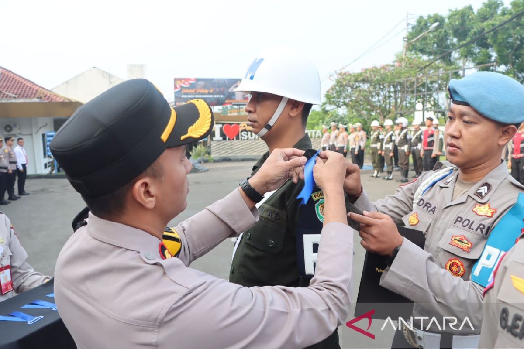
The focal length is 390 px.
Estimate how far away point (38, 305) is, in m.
1.62
